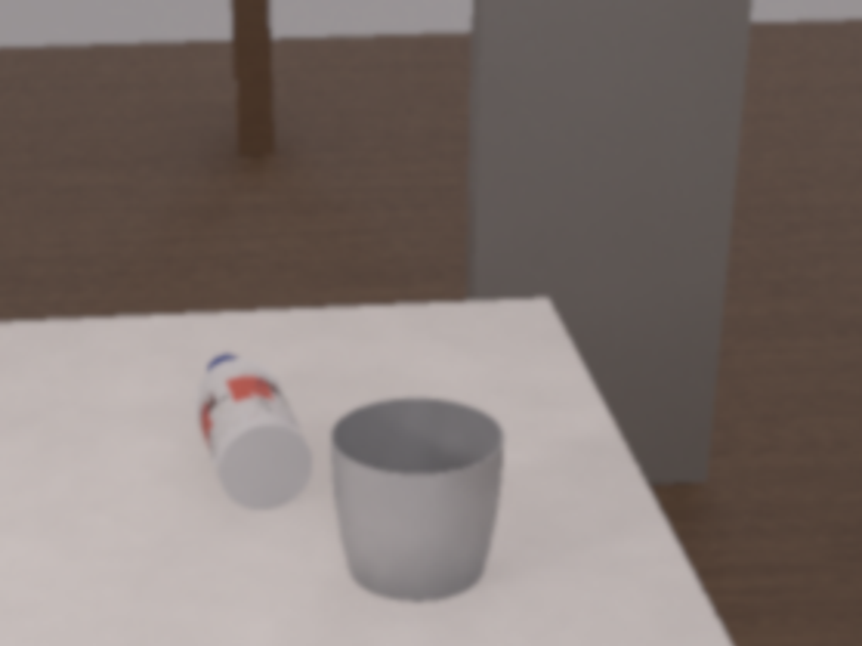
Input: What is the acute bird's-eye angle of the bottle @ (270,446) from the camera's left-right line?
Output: 74°
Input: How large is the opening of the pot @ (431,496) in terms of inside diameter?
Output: 4.1 inches
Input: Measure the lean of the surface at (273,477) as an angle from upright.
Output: 0°
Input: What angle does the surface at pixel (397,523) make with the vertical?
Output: 5°
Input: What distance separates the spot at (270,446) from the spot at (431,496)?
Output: 6.5 inches
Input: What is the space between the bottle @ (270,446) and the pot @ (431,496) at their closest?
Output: 2.2 inches
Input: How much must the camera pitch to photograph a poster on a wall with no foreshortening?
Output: 23°
